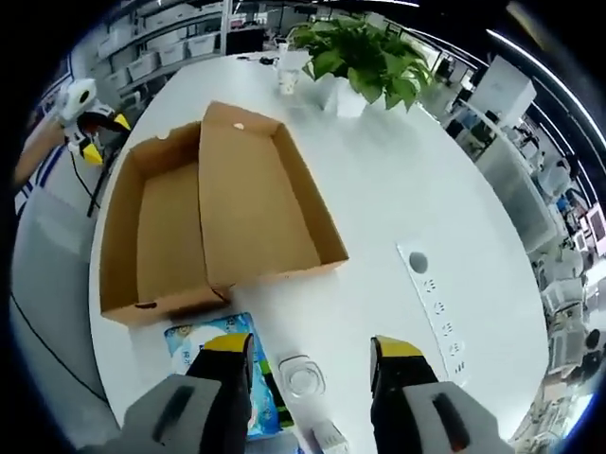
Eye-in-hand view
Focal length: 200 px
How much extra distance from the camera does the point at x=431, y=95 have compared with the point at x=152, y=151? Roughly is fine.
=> 113 inches
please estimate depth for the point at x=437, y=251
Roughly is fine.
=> 13 inches
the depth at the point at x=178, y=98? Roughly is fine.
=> 18 inches
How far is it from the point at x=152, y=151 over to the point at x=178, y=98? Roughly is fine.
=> 18 inches
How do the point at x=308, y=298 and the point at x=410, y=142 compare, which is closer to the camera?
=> the point at x=308, y=298
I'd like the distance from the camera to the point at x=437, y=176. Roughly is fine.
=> 17 inches
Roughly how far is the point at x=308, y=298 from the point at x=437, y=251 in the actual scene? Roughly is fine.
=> 10 inches
